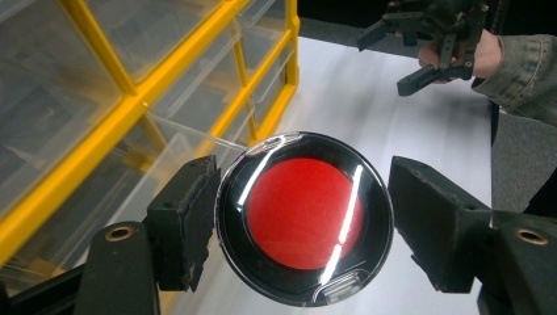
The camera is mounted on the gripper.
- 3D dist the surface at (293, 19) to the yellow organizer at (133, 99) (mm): 264
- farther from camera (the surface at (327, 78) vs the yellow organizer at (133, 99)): surface at (327, 78)
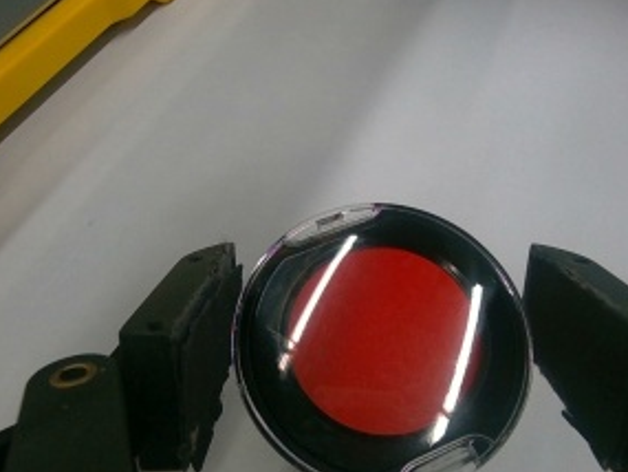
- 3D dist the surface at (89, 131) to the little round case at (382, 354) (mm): 169
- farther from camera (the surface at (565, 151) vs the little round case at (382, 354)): surface at (565, 151)
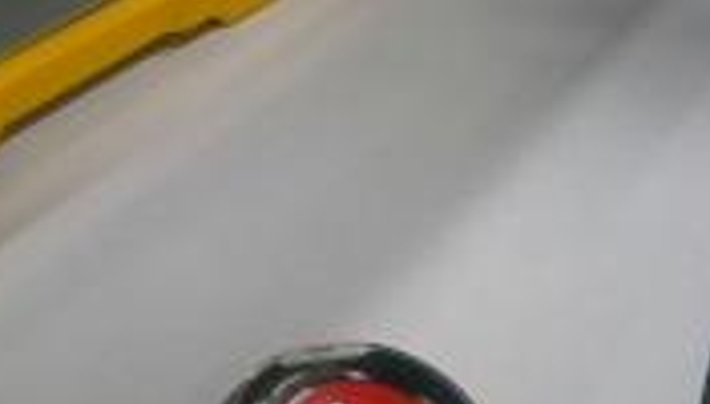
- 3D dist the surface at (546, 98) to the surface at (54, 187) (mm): 175
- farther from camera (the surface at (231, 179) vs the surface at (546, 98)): surface at (546, 98)
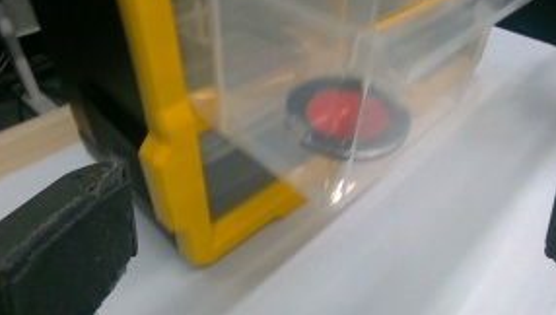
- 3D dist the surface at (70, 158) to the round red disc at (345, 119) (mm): 293
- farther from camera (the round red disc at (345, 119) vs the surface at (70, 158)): surface at (70, 158)
